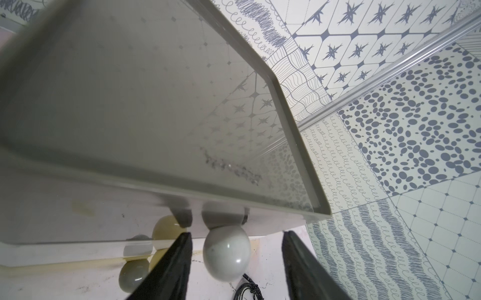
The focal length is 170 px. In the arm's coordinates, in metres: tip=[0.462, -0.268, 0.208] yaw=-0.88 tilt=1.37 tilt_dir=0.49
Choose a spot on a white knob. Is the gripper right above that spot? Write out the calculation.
White knob: pixel (226, 252)
Where the gripper would land: (237, 241)
Gap right in the picture ≈ -0.006 m
Gap up in the picture ≈ -0.006 m
Picture right, in the arm's axes = (cos(yaw), sin(yaw)) = (cos(-0.88), sin(-0.88)) = (0.637, -0.771)
Picture up, in the arm's axes = (-sin(yaw), cos(yaw)) = (0.771, 0.637)
Move = gap right × picture right + gap up × picture up = -0.006 × (0.637, -0.771) + (-0.006) × (0.771, 0.637) = (-0.008, 0.001) m
Goal = tip + move = (0.462, -0.268) + (-0.008, 0.001) = (0.454, -0.267) m
Distance to move = √((-0.008)² + 0.001²) = 0.008 m
Lined up (within 0.02 m)? 0.008 < 0.02, so yes
